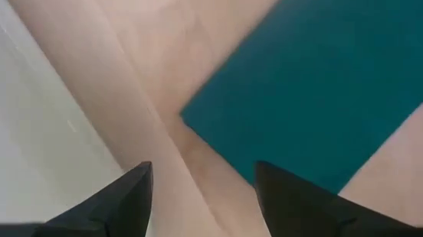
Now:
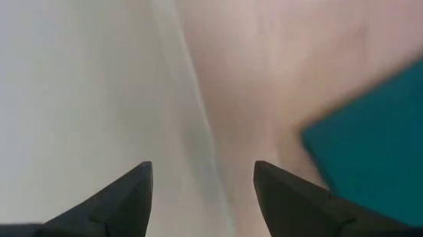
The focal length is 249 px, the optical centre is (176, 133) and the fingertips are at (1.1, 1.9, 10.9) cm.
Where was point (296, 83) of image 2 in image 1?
[164, 74]
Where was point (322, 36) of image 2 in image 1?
[171, 33]
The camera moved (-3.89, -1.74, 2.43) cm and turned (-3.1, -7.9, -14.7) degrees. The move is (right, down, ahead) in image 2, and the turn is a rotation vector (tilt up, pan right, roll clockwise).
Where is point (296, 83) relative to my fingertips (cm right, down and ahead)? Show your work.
Match in image 1: (164, 74)
Lens distortion: small
Corrected for the turn = (164, 74) rotated by (3.1, 7.9, 14.7) degrees = (216, 63)
Disparity in x = 216 - 296 = -80 px
Pixels from centre = 216 - 176 = 40 px
Depth = (focal length * move right - pixels from centre * move ahead) / disparity = (249 * (-3.89) - 40 * 2.43) / (-80) = (-968.61 - 97.2) / (-80) = -1065.81 / (-80) = 13.3 cm
Right of the camera = (x - centre x) * depth / focal length = (296 - 176) * 13.3 / 249 = 6.4 cm
Down from the camera = (y - centre y) * depth / focal length = (83 - 133) * 13.3 / 249 = -2.7 cm
From the fingertips = (right, down, depth) - fingertips = (6.4, -2.7, 13.3) - (1.1, 1.9, 10.9) = (5.3, -4.6, 2.4) cm
Between the fingers? no
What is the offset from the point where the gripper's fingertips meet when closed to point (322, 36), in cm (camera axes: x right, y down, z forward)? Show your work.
Match in image 1: (171, 33)
Lens distortion: small
Corrected for the turn = (171, 33) rotated by (3.1, 7.9, 14.7) degrees = (234, 22)
Disparity in x = 234 - 322 = -88 px
Pixels from centre = 234 - 176 = 58 px
Depth = (focal length * move right - pixels from centre * move ahead) / disparity = (249 * (-3.89) - 58 * 2.43) / (-88) = (-968.61 - 140.94) / (-88) = -1109.55 / (-88) = 12.6 cm
Right of the camera = (x - centre x) * depth / focal length = (322 - 176) * 12.6 / 249 = 7.4 cm
Down from the camera = (y - centre y) * depth / focal length = (36 - 133) * 12.6 / 249 = -4.9 cm
From the fingertips = (right, down, depth) - fingertips = (7.4, -4.9, 12.6) - (1.1, 1.9, 10.9) = (6.3, -6.8, 1.7) cm
Between the fingers? no
